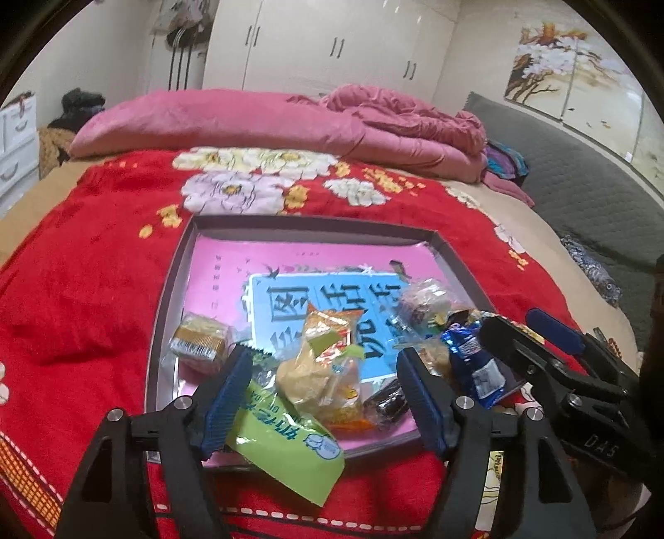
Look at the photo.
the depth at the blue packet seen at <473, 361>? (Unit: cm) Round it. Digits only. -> 15
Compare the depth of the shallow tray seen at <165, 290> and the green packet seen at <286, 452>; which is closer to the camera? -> green packet
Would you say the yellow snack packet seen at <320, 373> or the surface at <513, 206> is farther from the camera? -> surface at <513, 206>
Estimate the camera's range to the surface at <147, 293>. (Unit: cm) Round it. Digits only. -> 18
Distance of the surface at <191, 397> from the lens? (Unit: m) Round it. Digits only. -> 0.08
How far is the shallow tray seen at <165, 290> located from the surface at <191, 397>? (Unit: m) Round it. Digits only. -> 0.12
